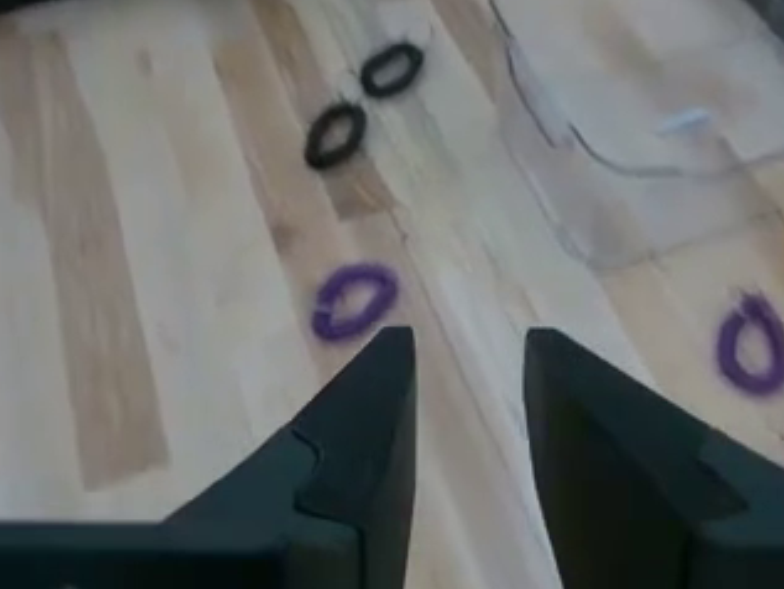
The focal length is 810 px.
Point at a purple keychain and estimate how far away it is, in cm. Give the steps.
Pixel: (367, 273)
Opposite edges: (315, 301), (392, 301)
Apparent span = 392 - 315 = 77 px
Real span ≈ 4.5 cm
Depth = focal length · real span / apparent span = 810 · 4.5 / 77 = 47.3 cm
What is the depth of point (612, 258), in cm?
48.4
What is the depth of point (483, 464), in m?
0.41
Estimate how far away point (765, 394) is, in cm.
43.2
